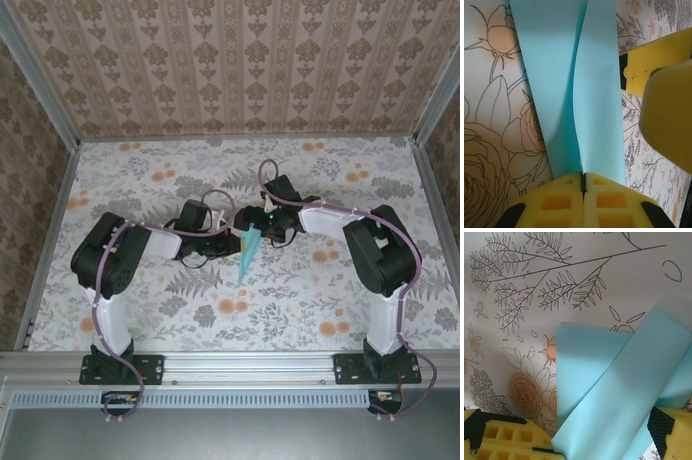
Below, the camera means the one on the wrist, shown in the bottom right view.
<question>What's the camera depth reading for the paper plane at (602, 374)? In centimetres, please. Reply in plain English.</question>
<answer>Roughly 10.6 cm from the viewpoint.</answer>
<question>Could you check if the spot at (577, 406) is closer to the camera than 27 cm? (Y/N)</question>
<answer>Y.</answer>
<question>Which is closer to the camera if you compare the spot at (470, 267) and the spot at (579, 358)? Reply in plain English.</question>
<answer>The spot at (579, 358) is closest.</answer>
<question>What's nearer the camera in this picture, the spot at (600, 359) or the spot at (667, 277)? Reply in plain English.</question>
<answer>Closer: the spot at (667, 277)</answer>
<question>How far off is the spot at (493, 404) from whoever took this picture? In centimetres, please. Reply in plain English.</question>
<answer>The camera is 17.9 cm from the spot at (493, 404).</answer>
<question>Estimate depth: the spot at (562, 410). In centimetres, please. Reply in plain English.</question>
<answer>About 12.6 cm from the camera.</answer>
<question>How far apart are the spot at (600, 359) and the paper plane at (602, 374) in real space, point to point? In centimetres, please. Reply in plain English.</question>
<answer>approx 0.9 cm</answer>
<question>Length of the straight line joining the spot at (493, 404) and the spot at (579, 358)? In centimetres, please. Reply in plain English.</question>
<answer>Somewhere around 11.9 cm.</answer>
